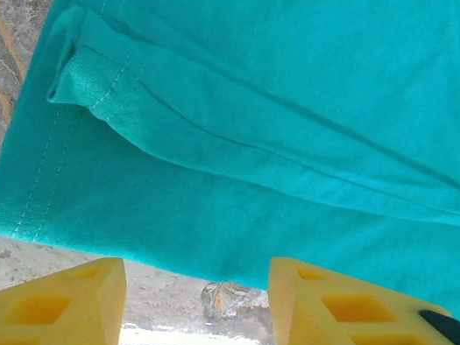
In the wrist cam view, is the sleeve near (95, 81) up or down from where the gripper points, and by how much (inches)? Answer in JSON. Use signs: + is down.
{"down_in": -1.7}
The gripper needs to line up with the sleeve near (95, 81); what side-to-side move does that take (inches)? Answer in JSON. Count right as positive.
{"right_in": -1.3}
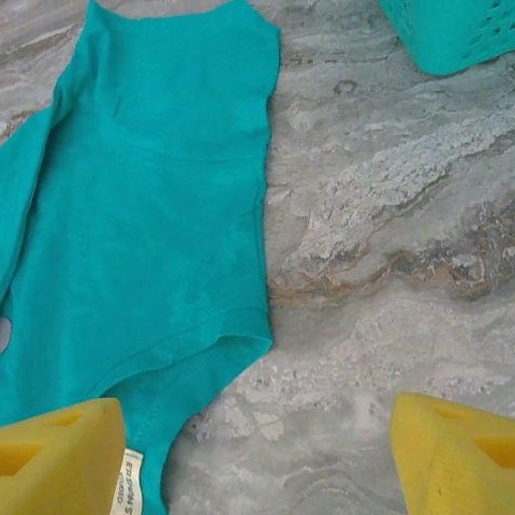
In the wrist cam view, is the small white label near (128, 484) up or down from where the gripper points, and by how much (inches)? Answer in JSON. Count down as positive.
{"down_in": 4.7}
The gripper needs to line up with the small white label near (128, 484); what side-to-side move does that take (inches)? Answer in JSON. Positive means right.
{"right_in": -2.5}
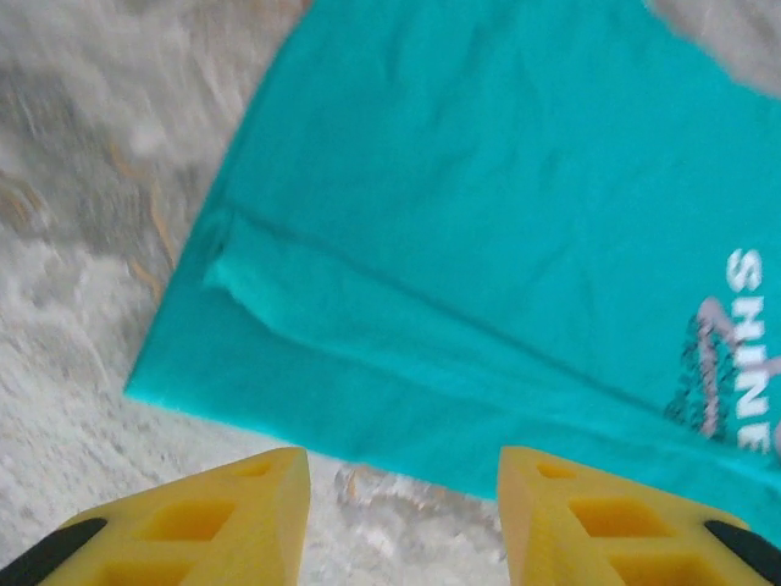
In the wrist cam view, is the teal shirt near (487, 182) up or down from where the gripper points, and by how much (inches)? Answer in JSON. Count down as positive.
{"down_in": -0.7}
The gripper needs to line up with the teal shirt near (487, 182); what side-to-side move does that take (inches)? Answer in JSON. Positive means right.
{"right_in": 1.7}
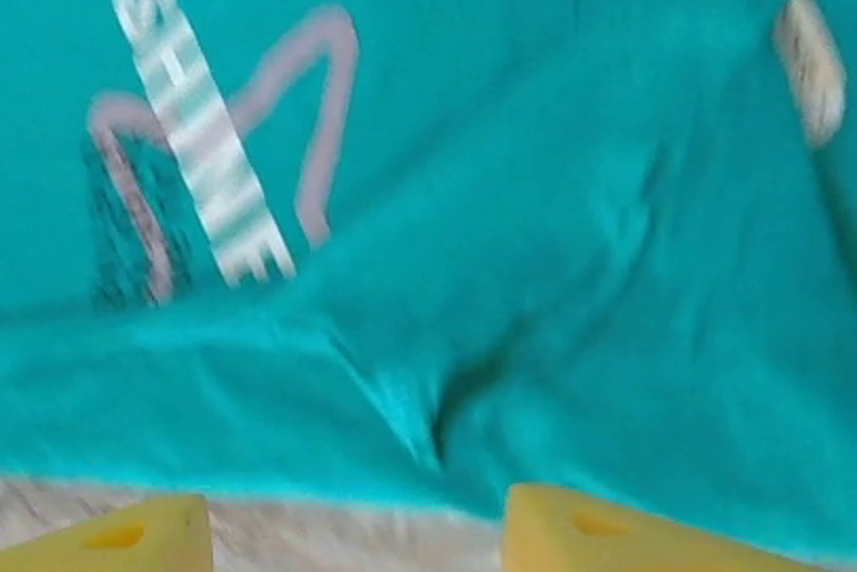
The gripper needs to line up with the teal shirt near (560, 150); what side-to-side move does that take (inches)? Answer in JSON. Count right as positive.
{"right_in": 2.2}
